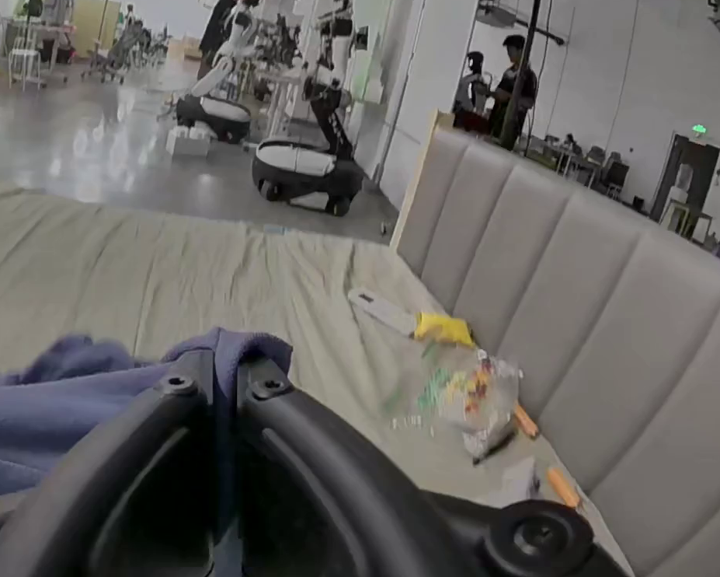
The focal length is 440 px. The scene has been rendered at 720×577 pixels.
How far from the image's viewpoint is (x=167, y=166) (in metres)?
2.795

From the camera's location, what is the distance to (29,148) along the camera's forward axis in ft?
7.608

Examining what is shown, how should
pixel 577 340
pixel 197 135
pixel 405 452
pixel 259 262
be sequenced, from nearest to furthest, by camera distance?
pixel 405 452
pixel 577 340
pixel 259 262
pixel 197 135

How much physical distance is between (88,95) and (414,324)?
5.052 meters

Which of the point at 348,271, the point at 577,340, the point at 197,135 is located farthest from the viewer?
the point at 197,135

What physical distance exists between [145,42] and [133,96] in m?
1.552

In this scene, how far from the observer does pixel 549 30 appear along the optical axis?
7593 millimetres

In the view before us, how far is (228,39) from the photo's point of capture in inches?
131.89

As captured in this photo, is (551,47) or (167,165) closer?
(167,165)

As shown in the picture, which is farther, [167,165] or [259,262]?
[167,165]

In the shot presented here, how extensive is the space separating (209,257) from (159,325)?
26.5 centimetres

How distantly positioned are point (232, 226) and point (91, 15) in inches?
250.91

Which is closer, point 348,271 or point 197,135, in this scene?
point 348,271

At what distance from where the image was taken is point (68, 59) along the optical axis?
4.720m

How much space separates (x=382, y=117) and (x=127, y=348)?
11.475 feet

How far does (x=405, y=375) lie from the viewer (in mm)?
717

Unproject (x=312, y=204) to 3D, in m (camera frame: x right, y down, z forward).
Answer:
(-0.297, -0.528, 2.771)

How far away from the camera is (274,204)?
107.50 inches

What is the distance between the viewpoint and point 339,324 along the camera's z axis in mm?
796

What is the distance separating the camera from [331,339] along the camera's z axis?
748mm

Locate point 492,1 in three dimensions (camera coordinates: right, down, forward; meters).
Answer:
(3.360, -5.928, 8.217)

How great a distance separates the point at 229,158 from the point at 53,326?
311.2 cm

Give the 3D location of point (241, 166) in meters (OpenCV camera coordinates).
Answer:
(-0.911, -0.942, 3.261)
